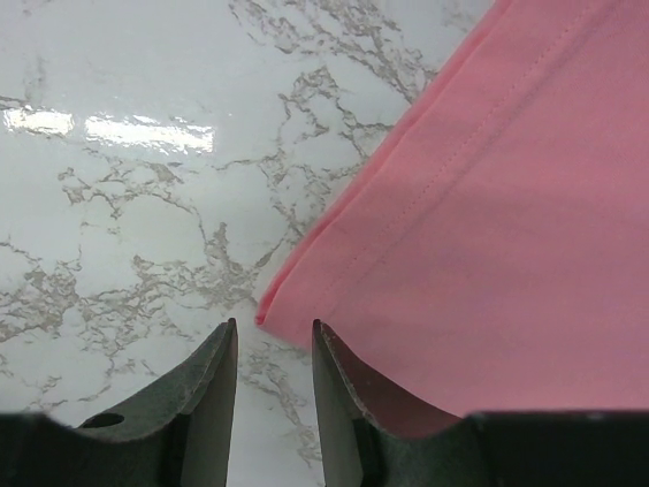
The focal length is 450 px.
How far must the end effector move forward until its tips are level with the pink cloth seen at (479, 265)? 2.8 centimeters.
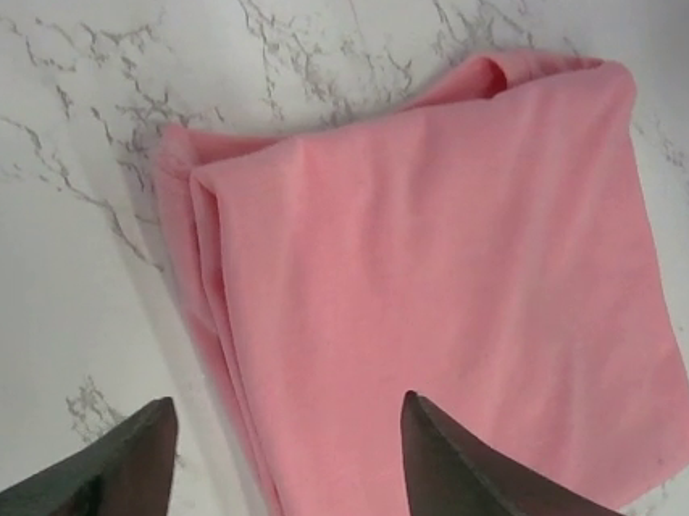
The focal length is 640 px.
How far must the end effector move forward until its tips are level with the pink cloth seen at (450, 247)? 10.5 centimeters.
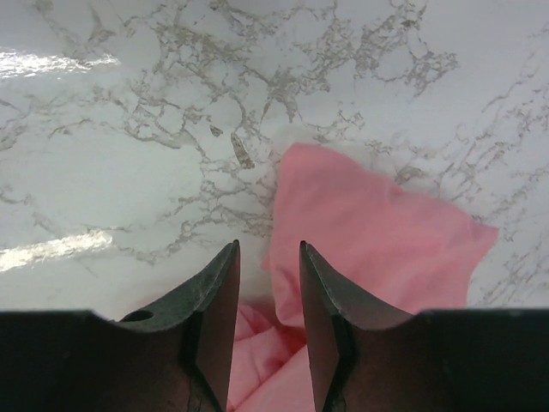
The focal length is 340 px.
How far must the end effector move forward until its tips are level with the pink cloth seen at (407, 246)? 4.9 centimeters.
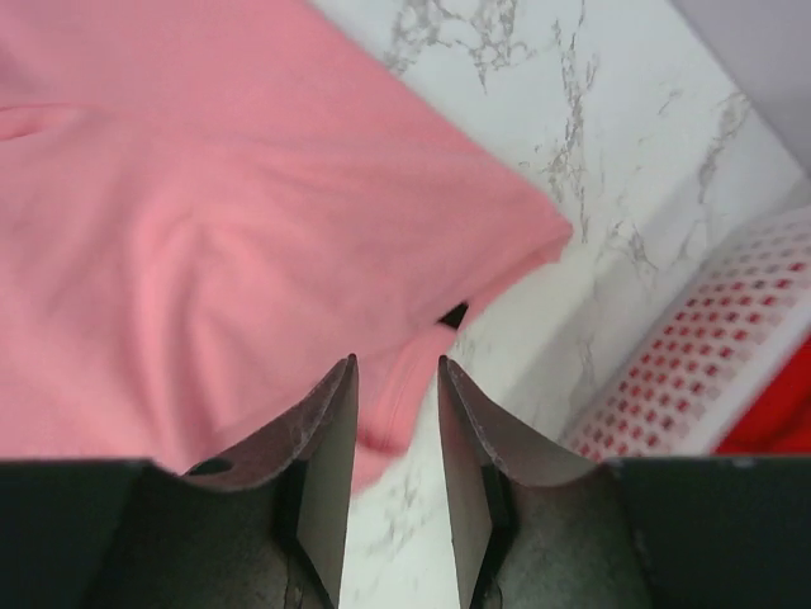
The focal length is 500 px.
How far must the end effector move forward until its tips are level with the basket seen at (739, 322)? 6.1 centimeters.
